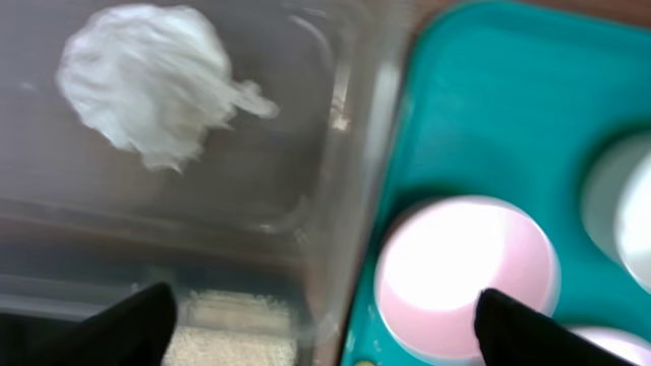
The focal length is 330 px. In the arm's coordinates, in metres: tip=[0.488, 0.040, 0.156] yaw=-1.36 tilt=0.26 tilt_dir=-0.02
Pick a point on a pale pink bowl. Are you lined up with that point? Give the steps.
Pale pink bowl: pixel (469, 245)
Going straight down, the gripper lands at: (313, 188)
Gap right in the image: about 0.120 m
Gap up in the image: about -0.045 m
Image right, in the arm's axes = (cos(yaw), sin(yaw)) = (cos(-1.36), sin(-1.36)) = (0.209, -0.978)
Image up, in the arm's axes = (-sin(yaw), cos(yaw)) = (0.978, 0.209)
Move = gap right * image right + gap up * image up = 0.120 * (0.209, -0.978) + (-0.045) * (0.978, 0.209) = (-0.019, -0.127) m
New position = tip + move = (0.488, 0.040) + (-0.019, -0.127) = (0.469, -0.087) m
Length of the move = sqrt((-0.019)^2 + (-0.127)^2) = 0.128 m
Lined up (within 0.02 m)? 0.128 >= 0.02, so no
